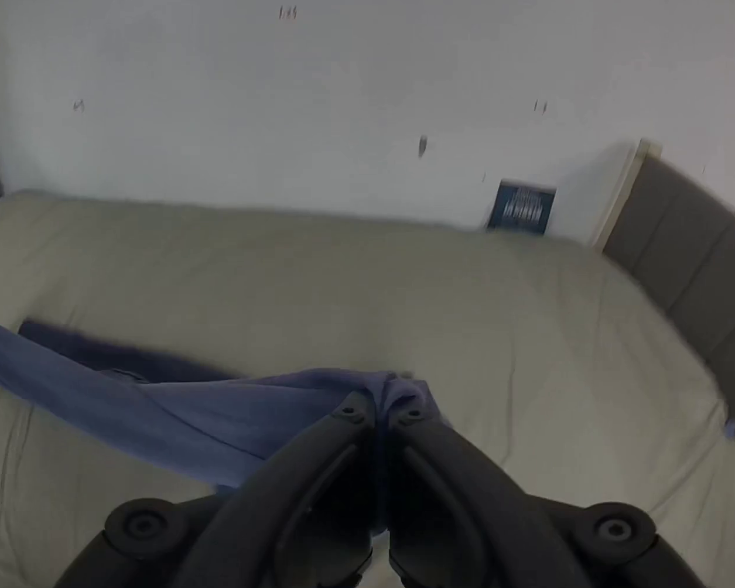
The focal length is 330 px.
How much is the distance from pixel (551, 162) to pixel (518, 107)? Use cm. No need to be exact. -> 18 cm or so.
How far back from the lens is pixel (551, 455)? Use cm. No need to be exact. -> Close to 32 cm.
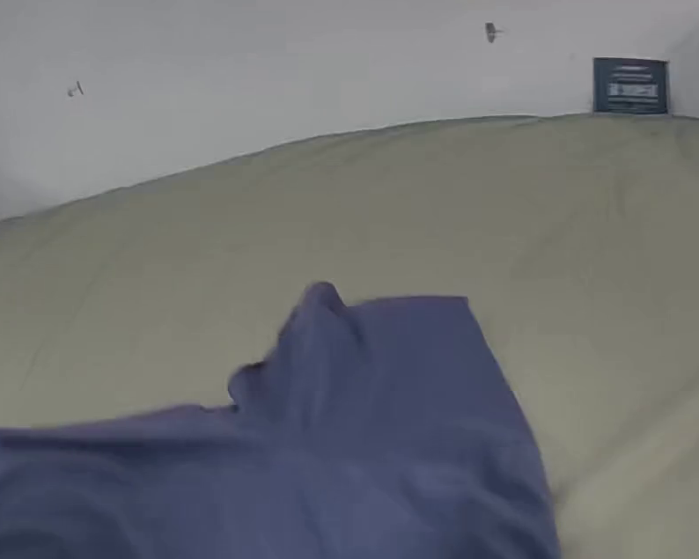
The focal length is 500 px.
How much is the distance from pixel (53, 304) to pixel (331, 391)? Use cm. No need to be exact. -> 49 cm or so.
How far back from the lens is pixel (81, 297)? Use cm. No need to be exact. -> Close to 60 cm.
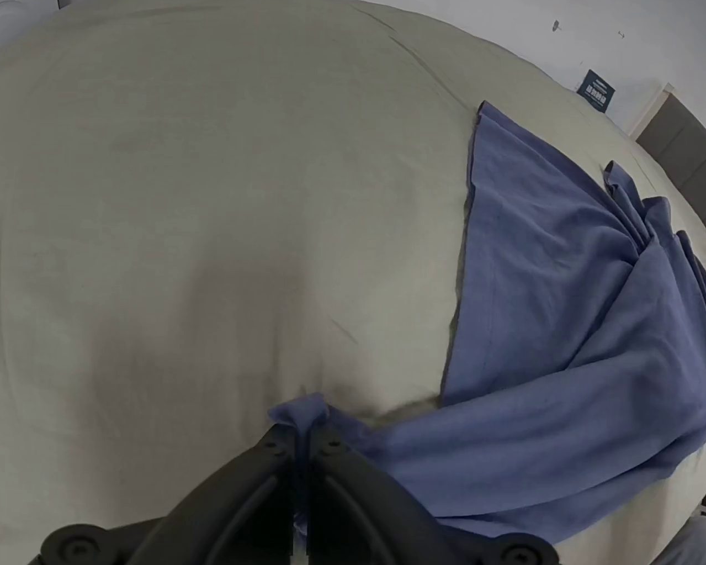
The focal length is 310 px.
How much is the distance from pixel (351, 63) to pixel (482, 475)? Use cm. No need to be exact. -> 35 cm or so.
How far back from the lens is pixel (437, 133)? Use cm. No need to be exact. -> Close to 23 cm.
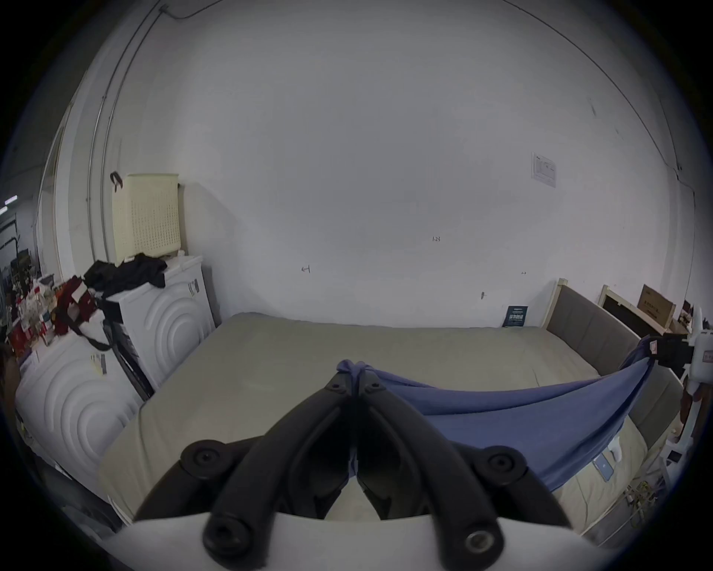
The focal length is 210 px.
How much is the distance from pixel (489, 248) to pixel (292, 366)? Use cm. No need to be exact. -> 109 cm or so.
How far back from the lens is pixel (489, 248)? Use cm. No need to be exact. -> Close to 96 cm.
